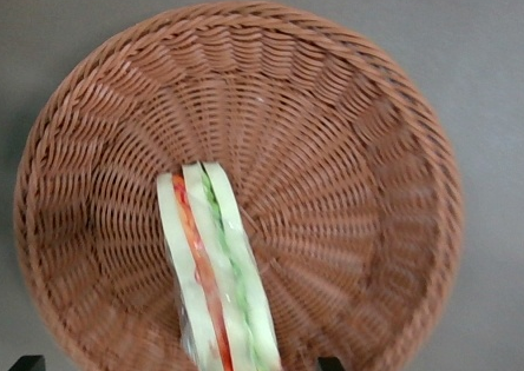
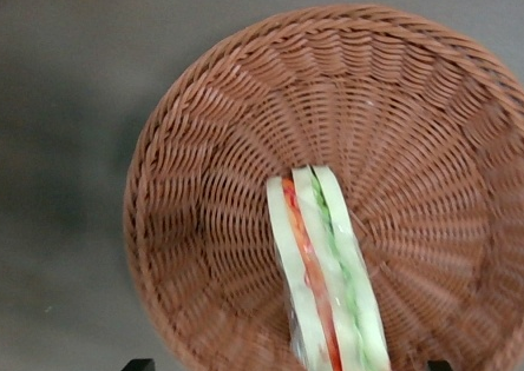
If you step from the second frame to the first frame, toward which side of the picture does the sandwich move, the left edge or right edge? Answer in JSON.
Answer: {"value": "left edge"}
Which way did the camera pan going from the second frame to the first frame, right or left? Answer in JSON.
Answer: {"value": "right"}
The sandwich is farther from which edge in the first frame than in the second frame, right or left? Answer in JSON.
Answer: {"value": "right"}
